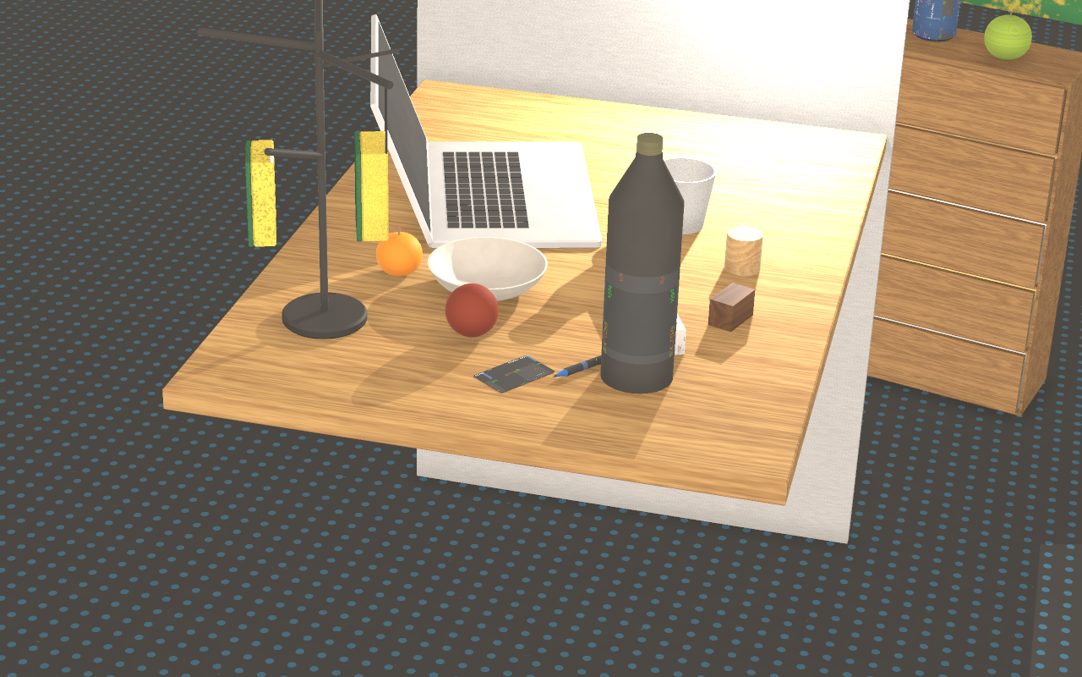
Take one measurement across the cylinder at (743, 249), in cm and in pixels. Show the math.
Actual size ~ 6.5 cm
Edge pixels: (741, 276), (745, 227)
Apparent size = sqrt((745 - 741)**2 + (276 - 227)**2) = 49 px
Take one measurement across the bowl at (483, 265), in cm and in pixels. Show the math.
Actual size ~ 14.8 cm
Edge pixels: (429, 255), (540, 277)
Apparent size = sqrt((540 - 429)**2 + (277 - 255)**2) = 113 px
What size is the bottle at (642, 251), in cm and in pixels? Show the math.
Actual size ~ 31.9 cm
Edge pixels: (634, 393), (650, 133)
Apparent size = sqrt((650 - 634)**2 + (393 - 133)**2) = 260 px
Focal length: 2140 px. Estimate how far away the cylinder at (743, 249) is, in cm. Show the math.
Depth = focal length * actual size / apparent size = 2140 * 6.5 / 49 = 283.9 cm
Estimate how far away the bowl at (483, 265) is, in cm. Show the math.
Depth = focal length * actual size / apparent size = 2140 * 14.8 / 113 = 280.3 cm
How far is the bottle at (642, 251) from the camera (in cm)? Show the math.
Depth = focal length * actual size / apparent size = 2140 * 31.9 / 260 = 262.6 cm
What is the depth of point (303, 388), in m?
2.544
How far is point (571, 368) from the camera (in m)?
2.586
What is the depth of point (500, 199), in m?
3.011
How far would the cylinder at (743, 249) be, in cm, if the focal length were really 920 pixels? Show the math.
Depth = focal length * actual size / apparent size = 920 * 6.5 / 49 = 122.0 cm
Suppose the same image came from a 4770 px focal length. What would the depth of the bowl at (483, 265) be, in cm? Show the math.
Depth = focal length * actual size / apparent size = 4770 * 14.8 / 113 = 624.7 cm
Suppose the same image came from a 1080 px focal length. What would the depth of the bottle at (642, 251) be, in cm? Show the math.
Depth = focal length * actual size / apparent size = 1080 * 31.9 / 260 = 132.5 cm
